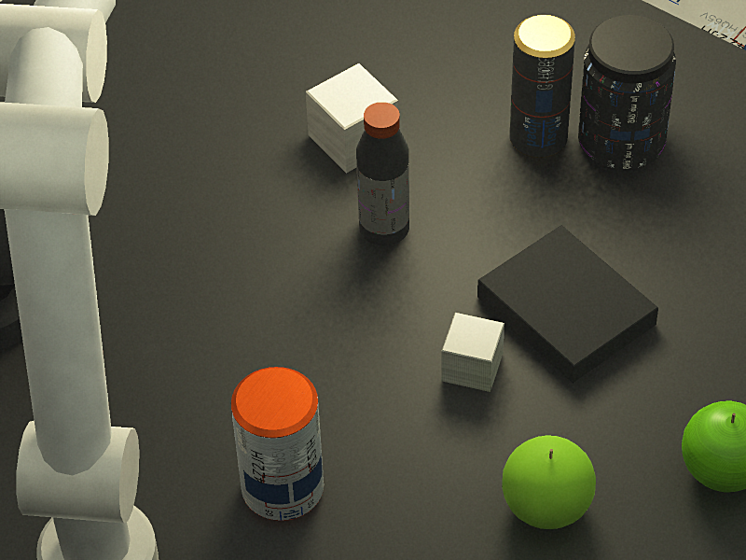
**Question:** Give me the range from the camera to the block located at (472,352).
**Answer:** About 5.6 feet

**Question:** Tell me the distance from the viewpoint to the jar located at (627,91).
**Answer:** About 5.9 feet

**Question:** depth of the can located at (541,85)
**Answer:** About 6.0 feet

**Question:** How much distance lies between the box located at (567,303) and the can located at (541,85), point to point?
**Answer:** About 0.7 feet

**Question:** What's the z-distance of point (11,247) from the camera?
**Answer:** About 4.5 feet

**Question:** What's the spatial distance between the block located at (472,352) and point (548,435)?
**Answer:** About 0.3 feet

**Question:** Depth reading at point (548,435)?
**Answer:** About 5.6 feet

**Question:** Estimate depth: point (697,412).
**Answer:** About 5.4 feet

